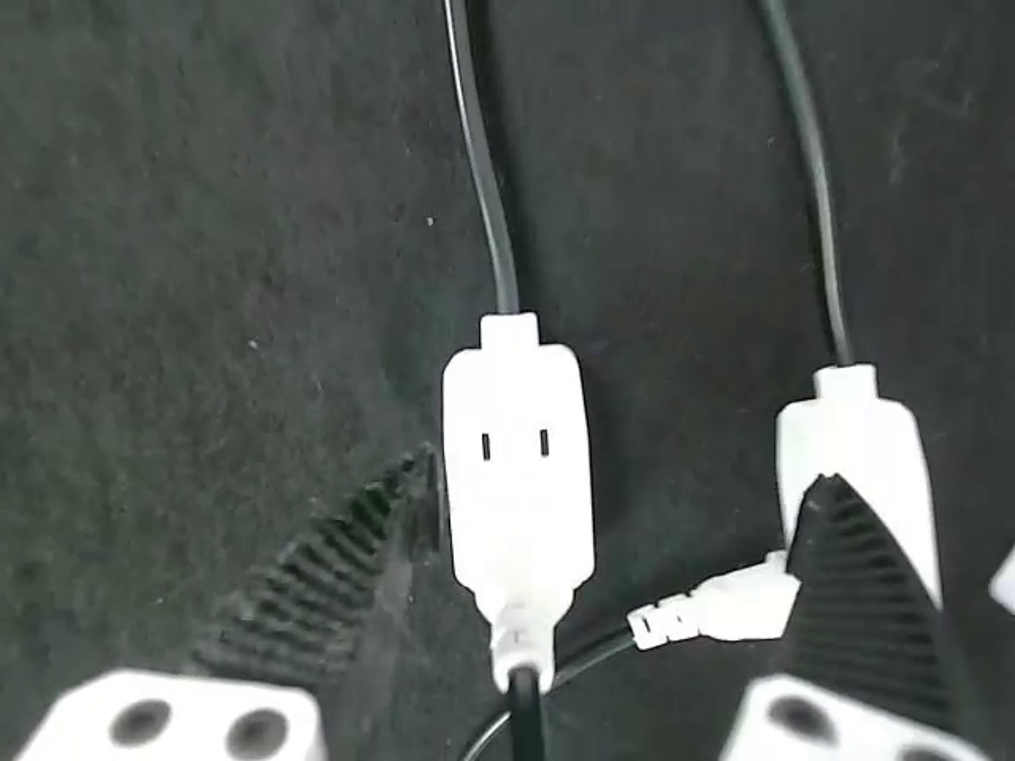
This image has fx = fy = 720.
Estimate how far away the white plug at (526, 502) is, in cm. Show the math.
Actual span ≈ 2.7 cm
Edge pixels: (450, 508), (590, 498)
Apparent span = √((590 - 450)² + (508 - 498)²) = 140 px
Distance from the camera = focal length × actual span / apparent span = 720 × 2.7 / 140 = 13.9 cm
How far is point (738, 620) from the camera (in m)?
0.155
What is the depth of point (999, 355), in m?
0.160
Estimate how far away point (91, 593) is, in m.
0.174
